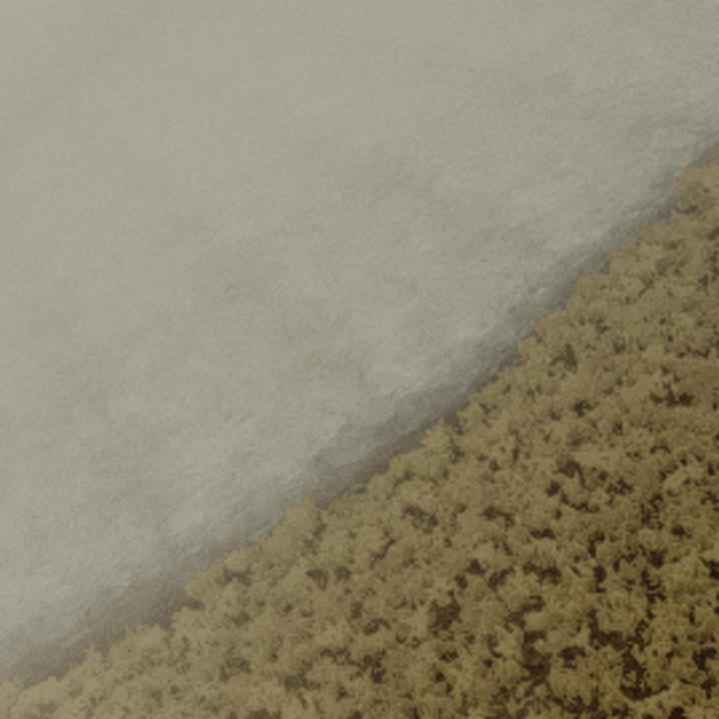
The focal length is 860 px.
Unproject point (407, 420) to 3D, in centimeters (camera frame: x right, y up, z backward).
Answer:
(96, -118, -1681)

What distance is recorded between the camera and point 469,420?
1562cm

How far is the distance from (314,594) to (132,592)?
4.55 meters

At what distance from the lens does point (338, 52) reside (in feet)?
114

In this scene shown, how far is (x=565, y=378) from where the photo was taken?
15661mm

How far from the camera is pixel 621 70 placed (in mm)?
24034

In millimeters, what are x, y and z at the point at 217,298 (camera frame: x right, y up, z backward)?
(-3894, 1741, -23654)

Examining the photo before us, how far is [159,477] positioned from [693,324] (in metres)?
11.5

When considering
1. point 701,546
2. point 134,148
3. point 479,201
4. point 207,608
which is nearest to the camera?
point 701,546

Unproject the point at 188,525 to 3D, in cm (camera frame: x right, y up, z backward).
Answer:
(-343, -330, -1727)

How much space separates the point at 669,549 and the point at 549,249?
856 cm

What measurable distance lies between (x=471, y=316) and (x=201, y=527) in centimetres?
715

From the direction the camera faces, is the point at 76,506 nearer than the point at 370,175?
Yes

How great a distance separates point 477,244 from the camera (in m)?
20.6

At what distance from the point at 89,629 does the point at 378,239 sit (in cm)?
1187

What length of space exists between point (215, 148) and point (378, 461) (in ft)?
63.7

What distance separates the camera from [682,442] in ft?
44.3

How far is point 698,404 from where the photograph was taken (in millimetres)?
13647

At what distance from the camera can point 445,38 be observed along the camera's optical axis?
102ft

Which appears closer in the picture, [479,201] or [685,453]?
[685,453]

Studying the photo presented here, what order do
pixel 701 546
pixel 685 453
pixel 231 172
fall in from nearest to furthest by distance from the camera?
1. pixel 701 546
2. pixel 685 453
3. pixel 231 172

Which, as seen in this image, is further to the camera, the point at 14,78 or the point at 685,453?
the point at 14,78

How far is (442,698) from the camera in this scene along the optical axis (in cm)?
1191
